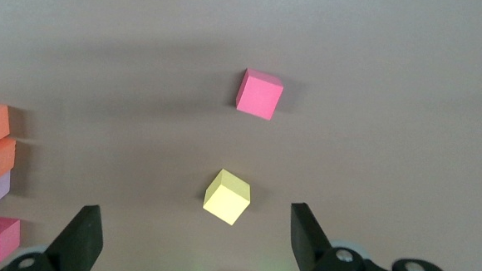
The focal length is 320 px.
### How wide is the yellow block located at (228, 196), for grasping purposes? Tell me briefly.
It measures about 7.6 cm.

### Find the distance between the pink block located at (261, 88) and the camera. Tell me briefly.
Approximately 51.3 cm.

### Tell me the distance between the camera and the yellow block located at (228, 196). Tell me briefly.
Looks like 56.8 cm.

